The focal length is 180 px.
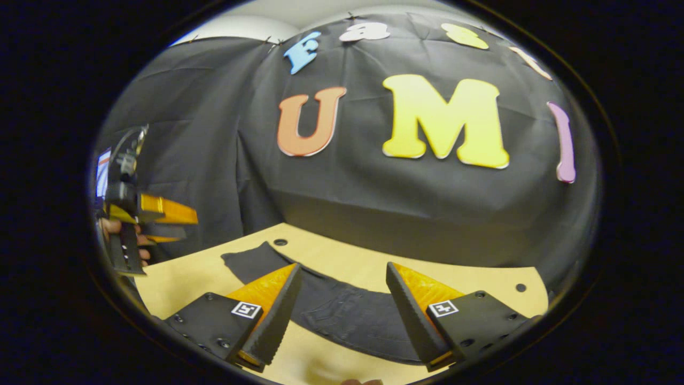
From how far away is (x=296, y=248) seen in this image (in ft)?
1.869

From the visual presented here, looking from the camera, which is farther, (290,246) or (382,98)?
(290,246)

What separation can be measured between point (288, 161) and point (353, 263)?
18.66 inches

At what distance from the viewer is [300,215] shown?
2.206ft

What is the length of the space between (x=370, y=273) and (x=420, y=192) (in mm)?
295

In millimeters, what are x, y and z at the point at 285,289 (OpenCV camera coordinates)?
(-38, 68, 93)

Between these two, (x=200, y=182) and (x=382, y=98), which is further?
(x=200, y=182)

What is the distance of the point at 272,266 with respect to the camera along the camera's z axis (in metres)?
0.438

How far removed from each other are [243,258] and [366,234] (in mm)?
420

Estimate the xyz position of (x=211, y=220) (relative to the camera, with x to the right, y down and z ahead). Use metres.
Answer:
(-0.535, 0.108, 0.544)

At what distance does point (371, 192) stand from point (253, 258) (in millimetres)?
444

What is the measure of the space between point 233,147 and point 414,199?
72.2 centimetres

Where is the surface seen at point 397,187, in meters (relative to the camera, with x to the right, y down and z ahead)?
(0.151, -0.029, 0.455)

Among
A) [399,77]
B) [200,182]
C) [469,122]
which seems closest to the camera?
[469,122]

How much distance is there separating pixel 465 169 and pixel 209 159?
0.846 m

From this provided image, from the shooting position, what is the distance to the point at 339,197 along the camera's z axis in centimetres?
54.1

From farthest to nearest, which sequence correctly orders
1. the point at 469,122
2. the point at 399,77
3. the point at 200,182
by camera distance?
the point at 200,182 → the point at 399,77 → the point at 469,122

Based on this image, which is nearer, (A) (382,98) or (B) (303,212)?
(A) (382,98)

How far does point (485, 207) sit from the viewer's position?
34.3cm

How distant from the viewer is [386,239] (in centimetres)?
52.2

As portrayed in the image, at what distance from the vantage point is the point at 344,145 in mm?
502

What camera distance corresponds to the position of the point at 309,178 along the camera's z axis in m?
0.585

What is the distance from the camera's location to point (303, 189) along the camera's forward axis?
23.86 inches
